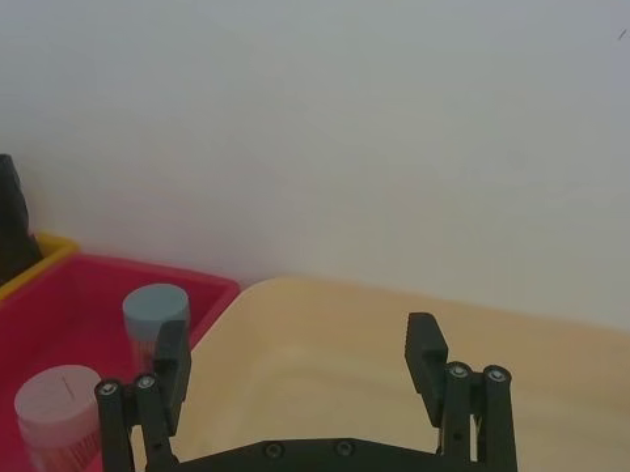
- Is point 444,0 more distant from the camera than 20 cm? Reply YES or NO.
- YES
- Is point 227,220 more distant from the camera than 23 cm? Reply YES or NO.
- YES
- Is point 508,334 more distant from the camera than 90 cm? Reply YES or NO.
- NO
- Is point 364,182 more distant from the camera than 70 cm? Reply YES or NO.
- NO
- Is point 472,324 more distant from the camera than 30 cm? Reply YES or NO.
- YES
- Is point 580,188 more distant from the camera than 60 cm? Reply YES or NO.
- NO
